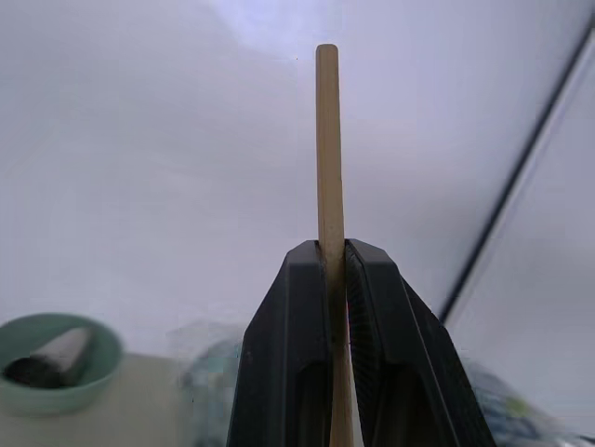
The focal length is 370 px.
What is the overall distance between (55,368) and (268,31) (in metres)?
0.48

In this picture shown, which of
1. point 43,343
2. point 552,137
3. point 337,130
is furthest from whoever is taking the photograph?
point 552,137

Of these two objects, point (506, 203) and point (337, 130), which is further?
point (506, 203)

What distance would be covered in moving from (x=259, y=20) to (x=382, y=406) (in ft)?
1.74

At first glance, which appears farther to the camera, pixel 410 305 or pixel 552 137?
pixel 552 137

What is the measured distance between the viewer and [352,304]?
0.257 feet

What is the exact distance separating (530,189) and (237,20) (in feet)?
2.03

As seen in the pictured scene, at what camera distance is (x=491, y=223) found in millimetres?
740

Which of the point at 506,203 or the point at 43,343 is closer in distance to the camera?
the point at 43,343

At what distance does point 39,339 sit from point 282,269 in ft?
1.52

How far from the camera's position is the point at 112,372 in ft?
1.35

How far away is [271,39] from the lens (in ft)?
1.65

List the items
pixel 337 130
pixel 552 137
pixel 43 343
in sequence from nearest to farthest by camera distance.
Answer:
pixel 337 130, pixel 43 343, pixel 552 137

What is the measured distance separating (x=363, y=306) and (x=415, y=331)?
1.0 centimetres

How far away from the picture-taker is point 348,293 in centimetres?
8.7

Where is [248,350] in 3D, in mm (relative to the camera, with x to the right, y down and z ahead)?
(-8, 22, 63)

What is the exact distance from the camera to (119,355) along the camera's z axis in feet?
1.42

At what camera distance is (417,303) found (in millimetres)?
72

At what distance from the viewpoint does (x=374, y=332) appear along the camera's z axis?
0.209ft

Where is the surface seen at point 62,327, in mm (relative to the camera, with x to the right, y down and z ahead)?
(-282, 123, 438)

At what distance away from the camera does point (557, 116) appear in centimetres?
68.2

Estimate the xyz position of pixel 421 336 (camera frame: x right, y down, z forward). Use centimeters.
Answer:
(2.2, 1.9, 6.4)
